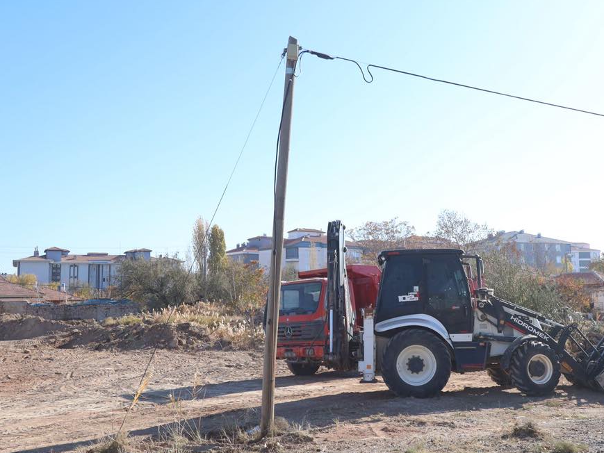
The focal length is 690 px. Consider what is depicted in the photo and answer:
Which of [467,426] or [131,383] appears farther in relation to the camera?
[131,383]

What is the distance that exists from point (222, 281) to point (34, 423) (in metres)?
30.3

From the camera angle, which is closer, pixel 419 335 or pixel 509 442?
pixel 509 442

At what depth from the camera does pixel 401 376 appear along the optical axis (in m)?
12.0

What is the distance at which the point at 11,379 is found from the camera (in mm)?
18285

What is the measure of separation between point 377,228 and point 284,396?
3242cm

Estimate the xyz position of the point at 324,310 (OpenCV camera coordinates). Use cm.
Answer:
(50, 178, 1476)

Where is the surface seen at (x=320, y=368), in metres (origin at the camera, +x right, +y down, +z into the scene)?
(0.52, 3.81, 18.65)

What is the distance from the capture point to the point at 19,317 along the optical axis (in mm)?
36694

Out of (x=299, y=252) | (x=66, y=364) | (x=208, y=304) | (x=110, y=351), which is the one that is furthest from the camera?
(x=299, y=252)

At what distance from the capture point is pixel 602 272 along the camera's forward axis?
71.7 meters

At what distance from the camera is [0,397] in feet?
49.2

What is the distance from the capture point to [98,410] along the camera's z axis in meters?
12.8

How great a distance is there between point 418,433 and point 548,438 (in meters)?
1.73

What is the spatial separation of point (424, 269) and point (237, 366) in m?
9.06

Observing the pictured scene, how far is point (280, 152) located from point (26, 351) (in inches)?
790

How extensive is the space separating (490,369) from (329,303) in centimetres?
343

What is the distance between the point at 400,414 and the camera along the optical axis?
1074cm

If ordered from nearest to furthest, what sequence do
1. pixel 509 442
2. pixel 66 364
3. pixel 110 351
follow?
pixel 509 442 < pixel 66 364 < pixel 110 351

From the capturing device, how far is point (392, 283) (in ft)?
40.6

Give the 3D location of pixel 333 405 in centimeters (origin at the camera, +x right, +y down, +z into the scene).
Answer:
(56, 306, 1189)

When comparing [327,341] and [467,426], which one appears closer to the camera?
[467,426]

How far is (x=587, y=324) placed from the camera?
18.7 m
